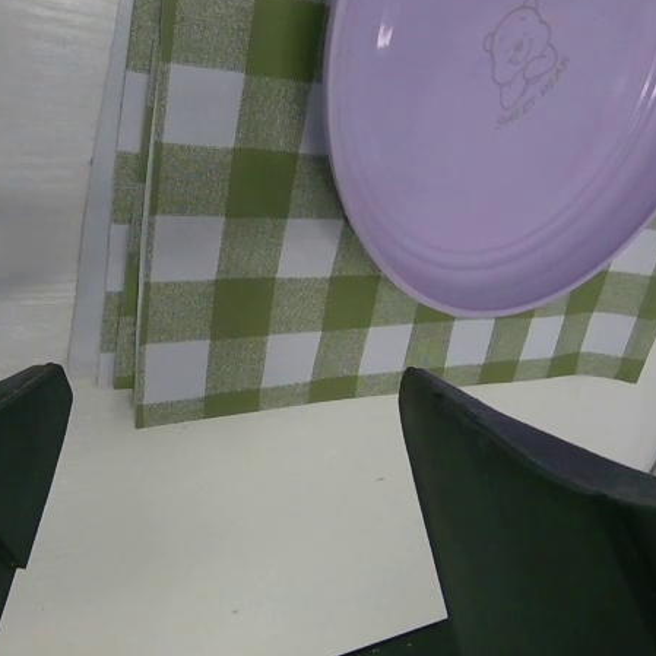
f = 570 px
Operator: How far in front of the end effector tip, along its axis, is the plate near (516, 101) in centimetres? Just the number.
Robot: 12.9
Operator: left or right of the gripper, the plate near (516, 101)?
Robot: right
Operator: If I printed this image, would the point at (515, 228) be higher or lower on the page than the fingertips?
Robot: higher
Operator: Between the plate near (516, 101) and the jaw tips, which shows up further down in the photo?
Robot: the jaw tips
